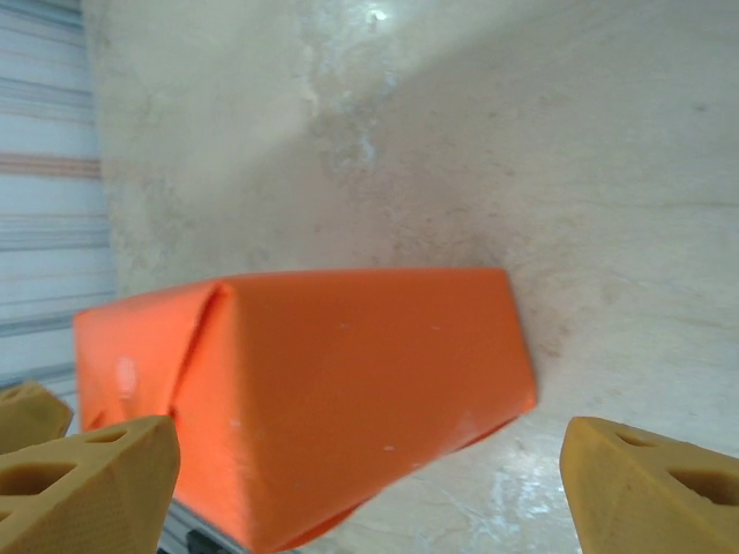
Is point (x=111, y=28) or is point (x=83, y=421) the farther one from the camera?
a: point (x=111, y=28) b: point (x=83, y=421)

a

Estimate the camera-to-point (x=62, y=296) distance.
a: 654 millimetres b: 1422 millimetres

a

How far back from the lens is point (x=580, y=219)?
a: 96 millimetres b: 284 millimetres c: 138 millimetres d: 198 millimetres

d

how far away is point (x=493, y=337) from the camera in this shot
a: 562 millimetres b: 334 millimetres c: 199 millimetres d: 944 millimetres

c

